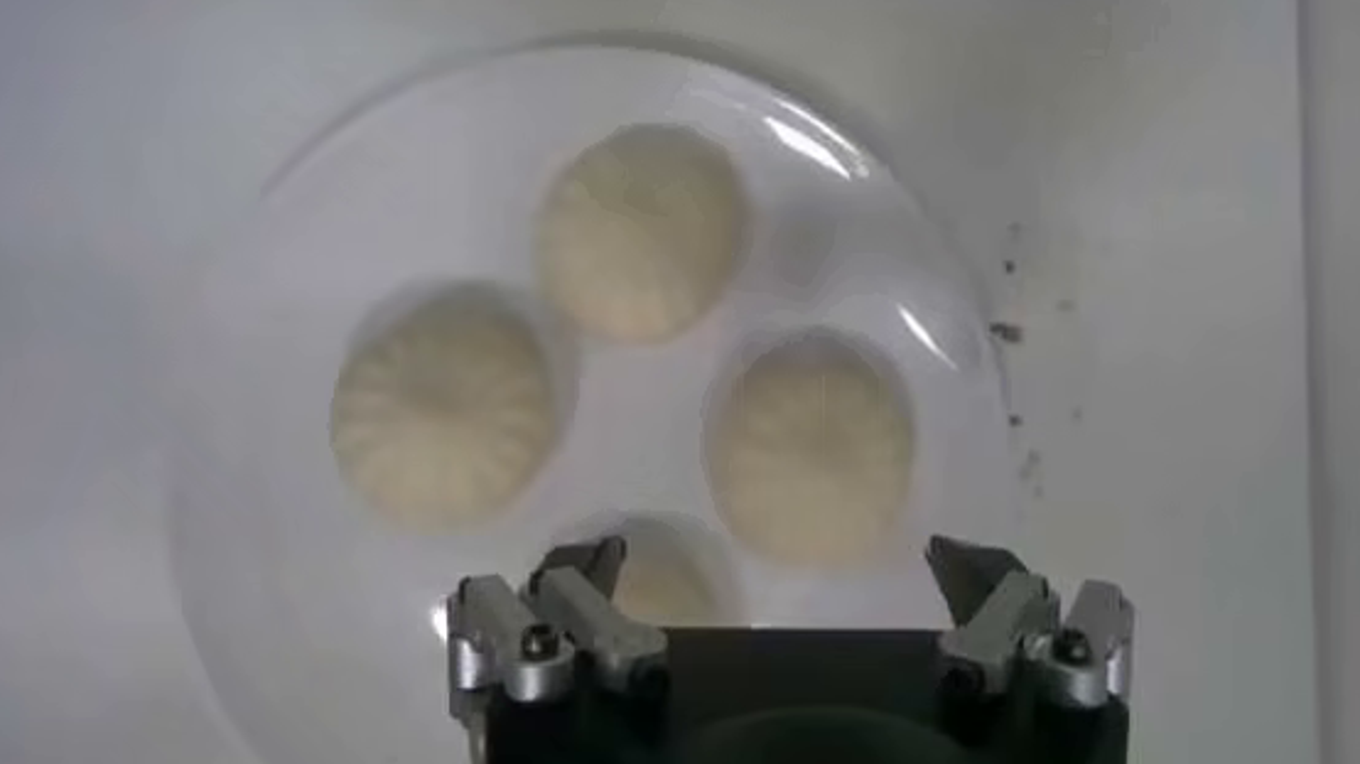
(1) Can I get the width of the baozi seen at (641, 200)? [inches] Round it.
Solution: 3 inches
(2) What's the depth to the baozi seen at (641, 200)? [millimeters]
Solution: 311 millimeters
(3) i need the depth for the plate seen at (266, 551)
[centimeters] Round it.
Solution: 29 centimeters
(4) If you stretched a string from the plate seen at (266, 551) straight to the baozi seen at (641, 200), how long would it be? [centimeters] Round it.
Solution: 19 centimeters
